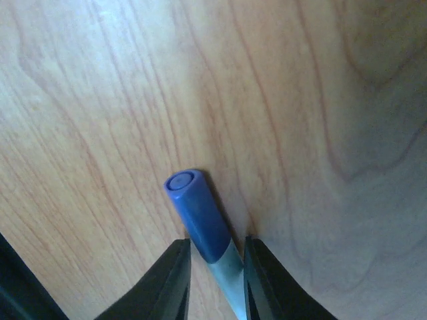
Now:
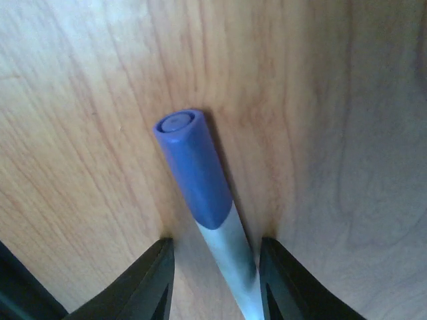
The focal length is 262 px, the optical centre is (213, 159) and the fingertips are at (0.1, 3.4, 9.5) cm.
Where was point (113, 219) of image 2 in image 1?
[117, 258]
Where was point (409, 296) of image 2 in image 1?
out of view
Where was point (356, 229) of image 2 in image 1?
[316, 275]
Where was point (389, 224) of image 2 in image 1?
[344, 271]
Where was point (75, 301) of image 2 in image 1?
out of view
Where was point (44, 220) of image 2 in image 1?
[65, 257]
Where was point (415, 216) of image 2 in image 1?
[365, 266]
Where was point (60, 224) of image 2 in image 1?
[77, 261]
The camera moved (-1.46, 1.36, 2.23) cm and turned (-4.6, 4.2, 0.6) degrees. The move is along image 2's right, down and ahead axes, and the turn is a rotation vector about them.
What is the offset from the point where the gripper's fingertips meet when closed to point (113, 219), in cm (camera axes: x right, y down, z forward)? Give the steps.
In image 1: (117, 258)
Lens distortion: small
Without the rotation = (117, 258) rotated by (4.6, -4.2, -0.6) degrees = (98, 238)
Disparity in y = 238 - 219 = 19 px
Pixels from centre = 238 - 159 = 79 px
Depth = (focal length * move down - pixels from centre * move ahead) / disparity = (262 * 1.36 - 79 * 2.23) / 19 = (356.32 - 176.17) / 19 = 180.15 / 19 = 9.5 cm
Right of the camera = (x - centre x) * depth / focal length = (113 - 213) * 9.5 / 262 = -3.6 cm
Down from the camera = (y - centre y) * depth / focal length = (219 - 159) * 9.5 / 262 = 2.2 cm
From the fingertips = (right, down, depth) - fingertips = (-3.6, 2.2, 9.5) - (0.1, 3.4, 9.5) = (-3.7, -1.2, 0.0) cm
Between the fingers? maybe
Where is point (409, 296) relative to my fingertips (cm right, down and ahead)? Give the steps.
In image 1: out of view, so can't triangulate
Depth ≈ 11.7 cm
Right of the camera ≈ 8.9 cm
Down from the camera ≈ 6.2 cm
From the fingertips = (right, down, depth) - fingertips = (8.9, 6.2, 11.7) - (0.1, 3.4, 9.5) = (8.8, 2.8, 2.2) cm
Between the fingers? no
